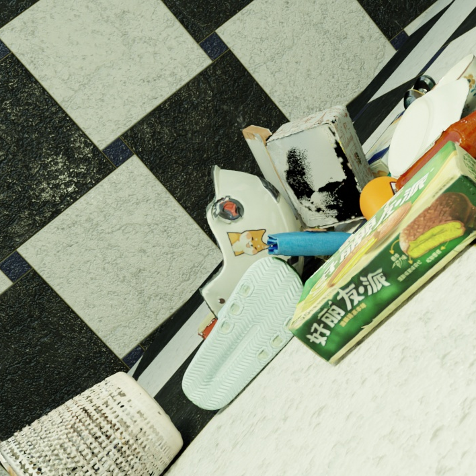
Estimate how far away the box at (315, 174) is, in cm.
105.8
